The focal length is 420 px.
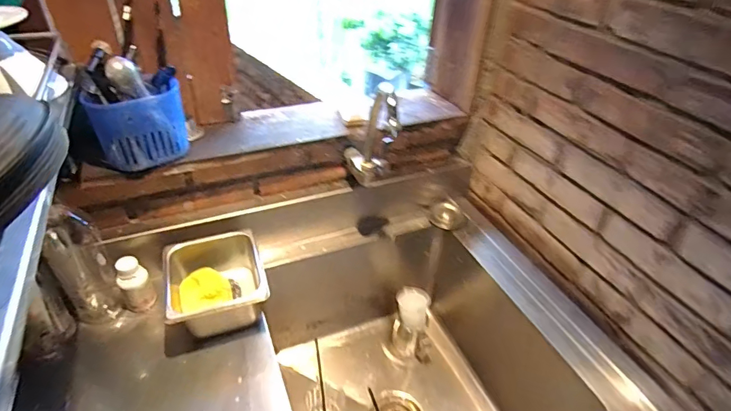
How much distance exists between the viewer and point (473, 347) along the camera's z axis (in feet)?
3.535

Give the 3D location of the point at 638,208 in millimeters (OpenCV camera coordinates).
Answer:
(413, 5, 643)

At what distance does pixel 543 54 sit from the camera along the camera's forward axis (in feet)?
2.419

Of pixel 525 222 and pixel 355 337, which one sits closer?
pixel 525 222

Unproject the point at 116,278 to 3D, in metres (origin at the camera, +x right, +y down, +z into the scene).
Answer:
(-0.426, 0.124, 0.726)

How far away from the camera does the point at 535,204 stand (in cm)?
83.8

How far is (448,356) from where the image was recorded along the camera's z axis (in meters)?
1.008

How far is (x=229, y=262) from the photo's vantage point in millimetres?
816

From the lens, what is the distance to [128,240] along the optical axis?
2.450 ft

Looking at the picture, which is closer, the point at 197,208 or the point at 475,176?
the point at 197,208

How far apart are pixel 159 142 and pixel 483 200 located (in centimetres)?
68.3

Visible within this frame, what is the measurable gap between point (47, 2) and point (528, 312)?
95.5 cm

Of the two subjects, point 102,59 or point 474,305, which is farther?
point 474,305

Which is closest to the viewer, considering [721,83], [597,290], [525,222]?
[721,83]

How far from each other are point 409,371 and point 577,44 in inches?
29.99

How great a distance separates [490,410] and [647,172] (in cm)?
57.9

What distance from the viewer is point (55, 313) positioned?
2.213ft

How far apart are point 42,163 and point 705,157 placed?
0.698 m

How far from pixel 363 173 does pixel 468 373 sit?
54.0 cm

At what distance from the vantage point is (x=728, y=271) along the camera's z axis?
550mm

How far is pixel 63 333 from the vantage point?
0.684 m

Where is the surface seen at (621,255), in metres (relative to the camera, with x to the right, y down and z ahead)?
(0.412, 0.081, 0.685)

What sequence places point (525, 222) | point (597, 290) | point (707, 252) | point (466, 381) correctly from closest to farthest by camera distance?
point (707, 252), point (597, 290), point (525, 222), point (466, 381)
